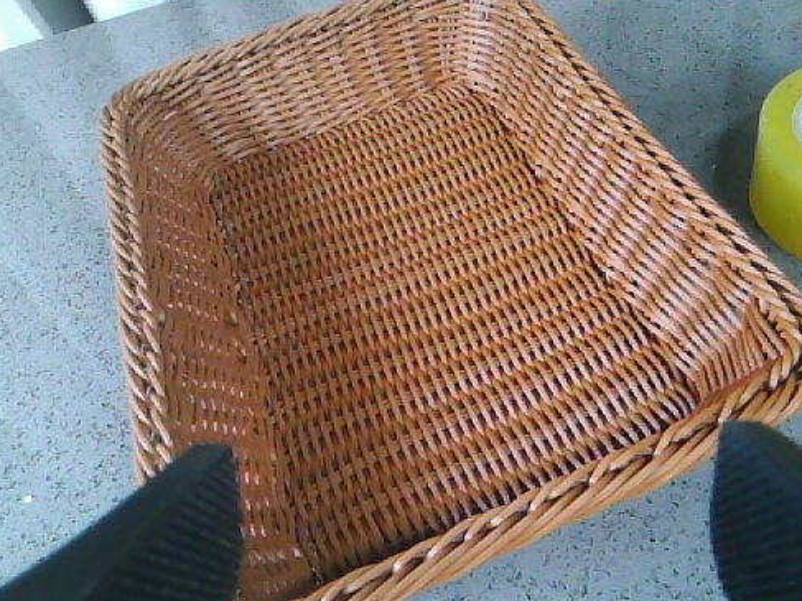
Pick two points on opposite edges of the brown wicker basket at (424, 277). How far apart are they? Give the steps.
Real size ≈ 24.0 cm
Edges: (131, 401), (676, 159)
Size in pixels = √((676 - 131)² + (401 - 159)²) = 596 px
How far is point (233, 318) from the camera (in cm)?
38.9
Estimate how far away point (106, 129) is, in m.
0.422
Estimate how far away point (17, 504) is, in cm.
36.0
